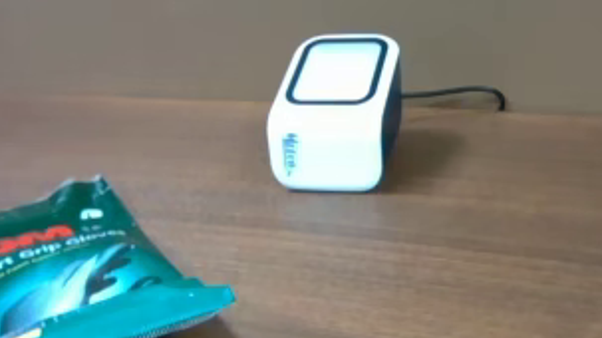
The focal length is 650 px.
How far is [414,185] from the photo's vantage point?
487mm

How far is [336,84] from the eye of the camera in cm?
50.3

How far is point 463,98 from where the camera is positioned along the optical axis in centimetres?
60.1

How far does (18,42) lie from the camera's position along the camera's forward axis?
80.5 centimetres

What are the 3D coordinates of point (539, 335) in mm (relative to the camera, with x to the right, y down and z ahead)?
(126, 88, 322)

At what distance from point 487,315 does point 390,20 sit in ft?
1.096

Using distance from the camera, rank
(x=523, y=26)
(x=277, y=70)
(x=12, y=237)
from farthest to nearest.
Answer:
(x=277, y=70) → (x=523, y=26) → (x=12, y=237)

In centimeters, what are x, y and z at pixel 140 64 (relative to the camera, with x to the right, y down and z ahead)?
(-16.7, -11.1, 74.8)

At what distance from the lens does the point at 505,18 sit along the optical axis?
1.802 feet

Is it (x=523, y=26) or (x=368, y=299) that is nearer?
(x=368, y=299)

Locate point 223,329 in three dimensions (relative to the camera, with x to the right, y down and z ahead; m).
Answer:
(-0.043, 0.092, 0.377)

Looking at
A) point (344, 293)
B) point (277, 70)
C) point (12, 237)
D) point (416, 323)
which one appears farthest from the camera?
point (277, 70)

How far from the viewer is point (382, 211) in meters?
0.462

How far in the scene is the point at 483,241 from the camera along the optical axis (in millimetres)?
406

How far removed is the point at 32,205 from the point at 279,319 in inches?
9.55

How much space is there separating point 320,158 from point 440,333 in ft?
0.614

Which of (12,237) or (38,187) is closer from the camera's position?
(12,237)

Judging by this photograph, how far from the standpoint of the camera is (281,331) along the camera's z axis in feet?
1.205

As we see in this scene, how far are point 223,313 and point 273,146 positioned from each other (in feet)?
0.495

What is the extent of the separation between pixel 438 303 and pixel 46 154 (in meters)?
0.437

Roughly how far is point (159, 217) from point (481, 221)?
242mm

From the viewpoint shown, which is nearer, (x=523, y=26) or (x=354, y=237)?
(x=354, y=237)

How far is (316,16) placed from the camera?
0.628m
